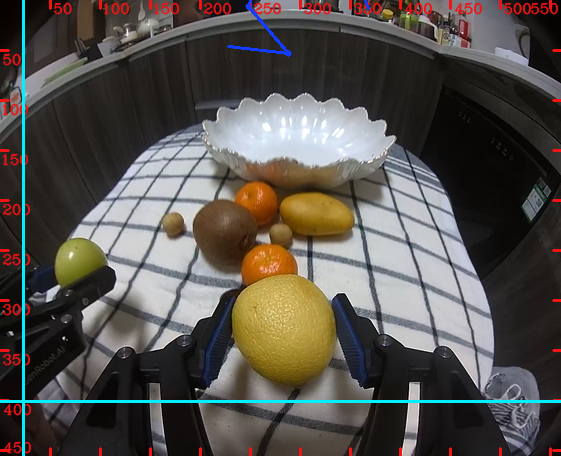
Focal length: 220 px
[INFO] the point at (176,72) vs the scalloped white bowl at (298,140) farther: the point at (176,72)
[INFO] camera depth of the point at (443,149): 542 mm
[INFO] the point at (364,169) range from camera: 232 mm
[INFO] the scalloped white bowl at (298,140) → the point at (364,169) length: 171 mm
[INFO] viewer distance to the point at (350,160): 197 mm
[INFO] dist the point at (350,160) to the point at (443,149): 637 mm
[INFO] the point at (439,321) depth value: 160 mm
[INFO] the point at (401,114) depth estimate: 640 mm
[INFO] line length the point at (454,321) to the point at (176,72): 1121 mm
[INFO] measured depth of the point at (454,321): 158 mm
